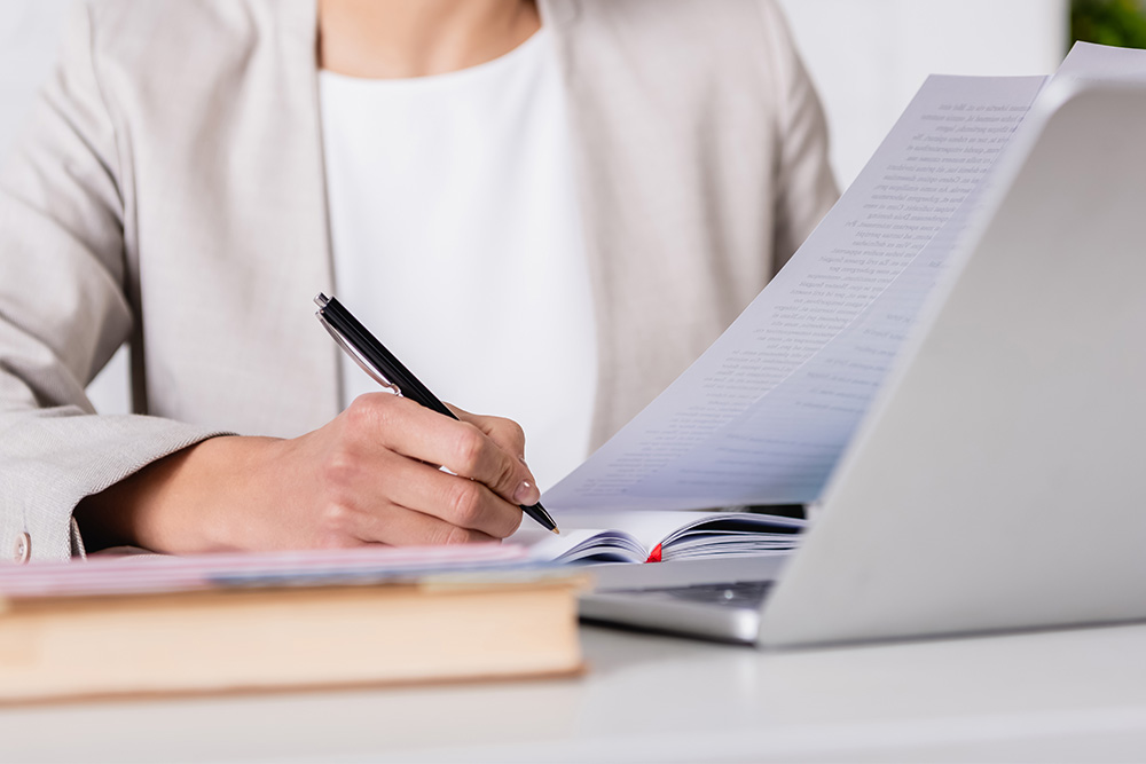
Judging from the image, the black pen at (390,370) is about 6 inches long.
The scene depth at the laptop keyboard at (719,593) is 22 inches.
Between the document page at (815,324) and the open book at (662,535), the lens is nearest to the document page.
The distance from the camera to the black pen at (390,370) is 30 inches.
